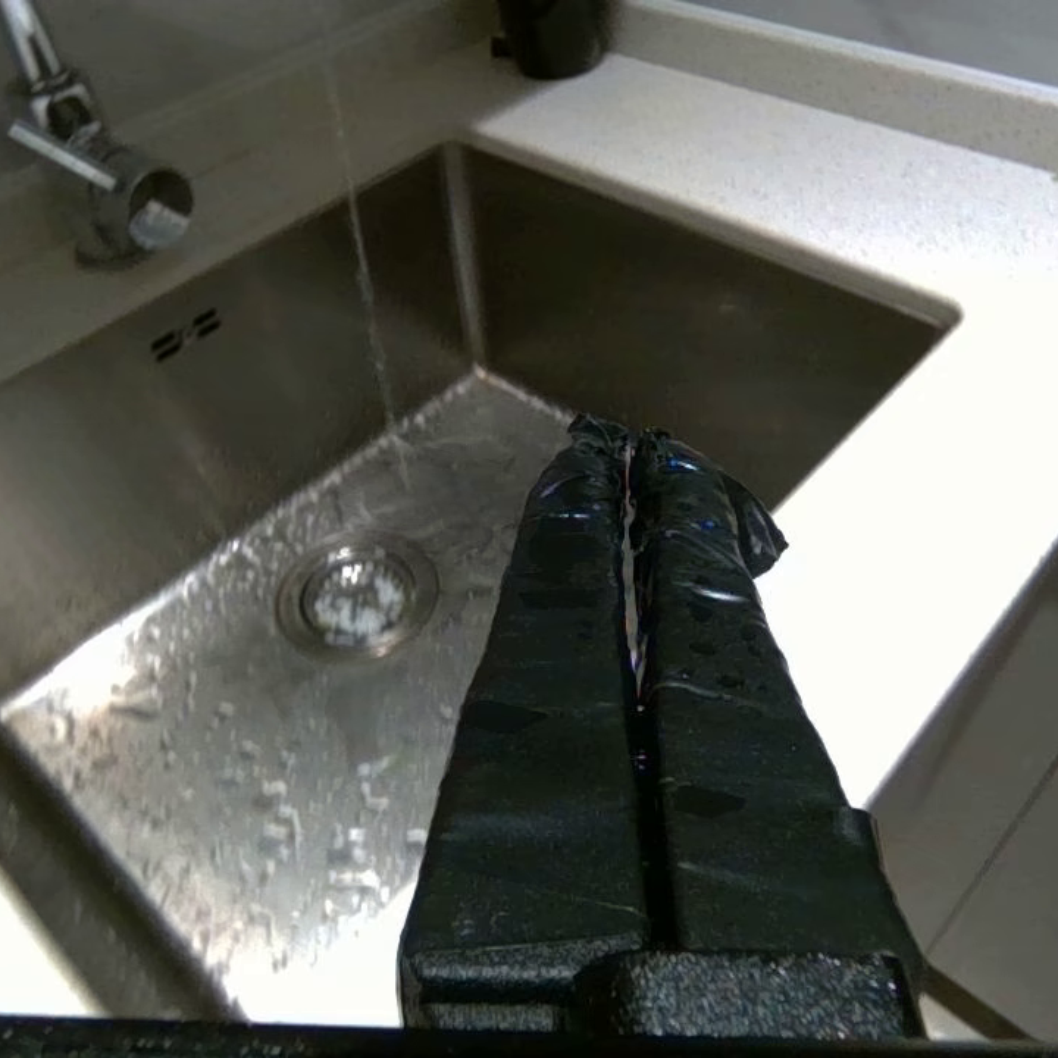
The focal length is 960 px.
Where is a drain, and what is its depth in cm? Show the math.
Location: (357, 592)
Endpoints: (276, 597), (435, 597)
Span in the image = 435 - 276 = 159 px
Real span ≈ 11.5 cm
Depth = focal length × real span / span in the image = 960 × 11.5 / 159 = 69.4 cm
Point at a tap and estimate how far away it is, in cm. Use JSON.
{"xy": [130, 200], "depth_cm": 49.6}
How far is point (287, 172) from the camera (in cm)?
66.6
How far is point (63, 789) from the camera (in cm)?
60.4
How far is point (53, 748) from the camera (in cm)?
62.4
